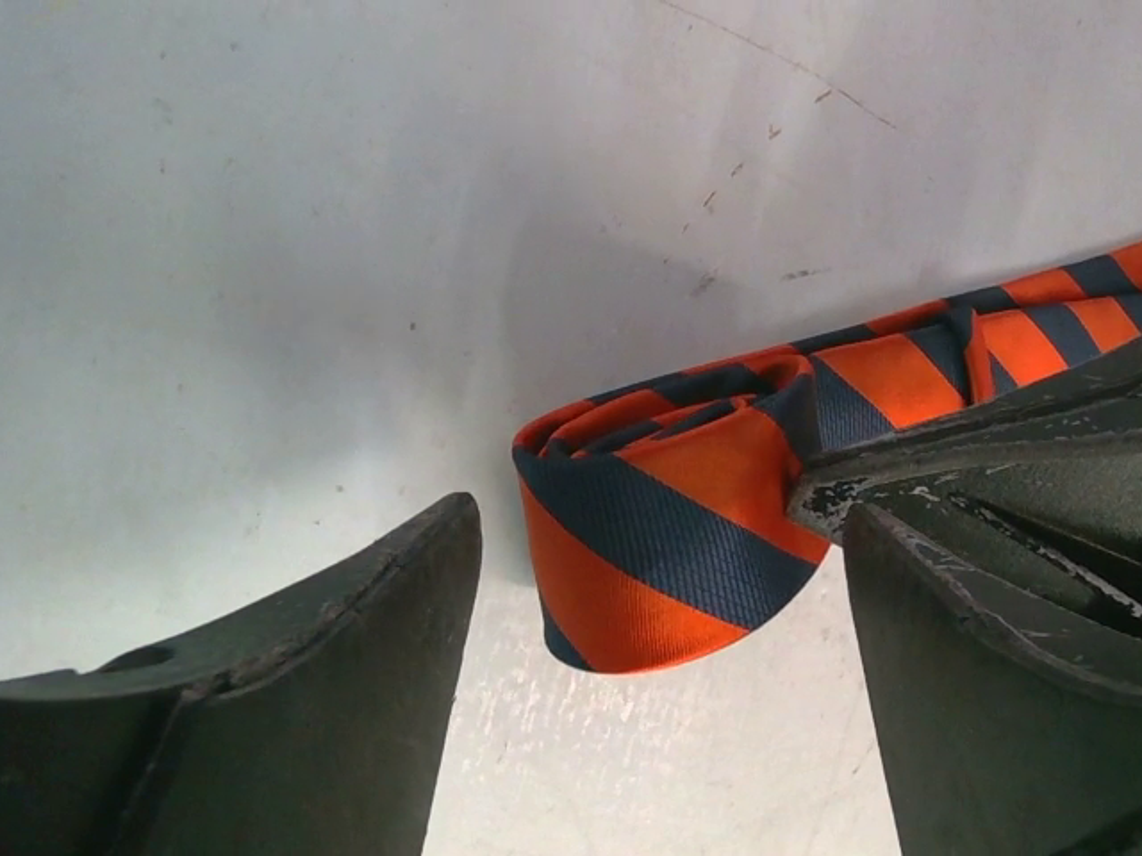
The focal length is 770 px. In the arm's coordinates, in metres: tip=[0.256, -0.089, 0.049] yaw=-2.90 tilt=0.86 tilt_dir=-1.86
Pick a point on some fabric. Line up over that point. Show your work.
Fabric: pixel (677, 557)
Where the gripper would land: (655, 520)
Error right in the image ~ 0.004 m
Error up in the image ~ -0.008 m
Image right, in the arm's axes = (cos(yaw), sin(yaw)) = (cos(-2.90), sin(-2.90)) = (-0.971, -0.239)
Image up, in the arm's axes = (-sin(yaw), cos(yaw)) = (0.239, -0.971)
Move = error right * image right + error up * image up = 0.004 * (-0.971, -0.239) + (-0.008) * (0.239, -0.971) = (-0.006, 0.007) m
New position = tip + move = (0.256, -0.089) + (-0.006, 0.007) = (0.250, -0.082) m
Length of the move = sqrt((-0.006)**2 + 0.007**2) = 0.009 m
Lined up before moving (within 0.02 m)? 0.009 < 0.02, so yes
